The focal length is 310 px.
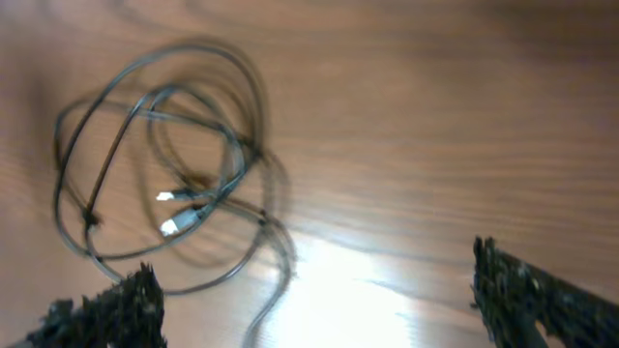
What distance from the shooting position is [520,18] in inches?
7.64

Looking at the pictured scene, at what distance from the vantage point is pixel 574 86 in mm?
188

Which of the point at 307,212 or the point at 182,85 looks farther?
the point at 182,85

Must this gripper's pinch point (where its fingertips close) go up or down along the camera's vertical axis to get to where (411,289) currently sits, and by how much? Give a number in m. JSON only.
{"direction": "down", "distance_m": 0.052}

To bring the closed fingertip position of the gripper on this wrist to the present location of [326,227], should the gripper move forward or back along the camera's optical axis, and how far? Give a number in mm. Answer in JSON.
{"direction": "forward", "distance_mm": 157}

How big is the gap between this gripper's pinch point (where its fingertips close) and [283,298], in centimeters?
19.3

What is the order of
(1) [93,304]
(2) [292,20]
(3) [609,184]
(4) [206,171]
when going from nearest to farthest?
(1) [93,304] < (3) [609,184] < (2) [292,20] < (4) [206,171]

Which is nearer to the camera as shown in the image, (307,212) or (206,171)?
(307,212)

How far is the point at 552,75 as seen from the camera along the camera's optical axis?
191 mm

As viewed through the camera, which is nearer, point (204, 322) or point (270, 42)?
point (270, 42)

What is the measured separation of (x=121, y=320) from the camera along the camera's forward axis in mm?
76

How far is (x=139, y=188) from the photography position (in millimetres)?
320

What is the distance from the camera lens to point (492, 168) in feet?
0.679

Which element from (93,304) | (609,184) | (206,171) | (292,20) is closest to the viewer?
(93,304)

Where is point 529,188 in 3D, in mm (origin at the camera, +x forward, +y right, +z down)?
(201, 144, 11)

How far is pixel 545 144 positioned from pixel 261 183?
204 mm

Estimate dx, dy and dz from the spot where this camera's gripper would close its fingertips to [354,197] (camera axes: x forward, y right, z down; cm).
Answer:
(14.7, 3.7, -1.5)

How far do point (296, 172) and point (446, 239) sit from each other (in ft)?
0.402

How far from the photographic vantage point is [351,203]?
24.3 cm

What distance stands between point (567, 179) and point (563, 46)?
0.081 m

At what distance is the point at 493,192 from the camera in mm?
208

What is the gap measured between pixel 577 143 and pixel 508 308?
16.8 cm

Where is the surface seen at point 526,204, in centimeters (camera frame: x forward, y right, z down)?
(20.2, 14.3, 2.1)

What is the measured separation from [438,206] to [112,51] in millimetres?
339

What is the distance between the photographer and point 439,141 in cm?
21.7

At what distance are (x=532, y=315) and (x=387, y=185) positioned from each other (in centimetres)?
16.4

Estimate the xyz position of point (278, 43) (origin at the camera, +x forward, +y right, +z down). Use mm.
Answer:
(252, -23, -104)
